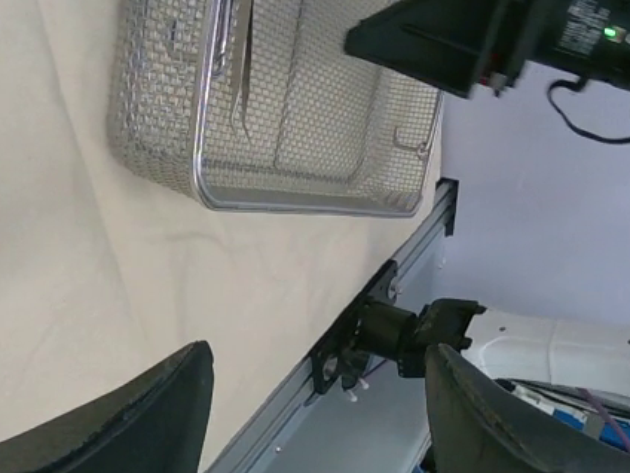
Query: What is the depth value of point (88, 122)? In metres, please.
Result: 0.312 m
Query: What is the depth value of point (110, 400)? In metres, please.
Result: 0.101 m
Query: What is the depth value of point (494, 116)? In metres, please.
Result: 0.818 m
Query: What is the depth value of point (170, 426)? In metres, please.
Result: 0.111 m
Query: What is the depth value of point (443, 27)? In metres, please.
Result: 0.329 m
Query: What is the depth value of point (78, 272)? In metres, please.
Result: 0.324 m
